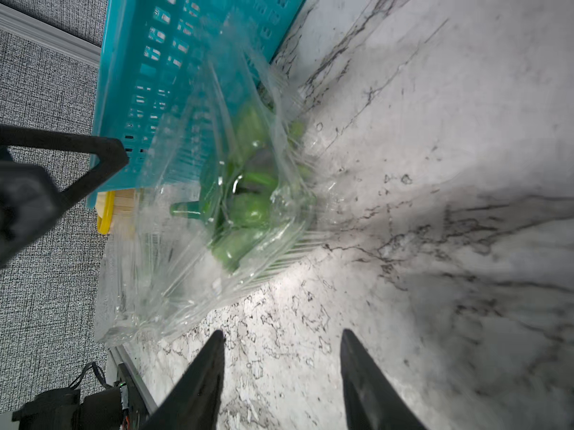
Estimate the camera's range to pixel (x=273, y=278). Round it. Roughly 18 cm.
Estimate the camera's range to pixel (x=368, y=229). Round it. Roughly 12 cm.
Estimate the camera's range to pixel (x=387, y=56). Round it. Roughly 13 cm.
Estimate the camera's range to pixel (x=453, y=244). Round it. Roughly 10 cm.
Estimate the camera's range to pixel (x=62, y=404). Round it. Roughly 37 cm.
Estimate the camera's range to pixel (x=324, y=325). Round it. Roughly 14 cm.
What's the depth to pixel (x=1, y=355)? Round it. Roughly 53 cm.
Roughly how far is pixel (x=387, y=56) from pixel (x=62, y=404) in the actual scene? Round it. Roughly 59 cm.
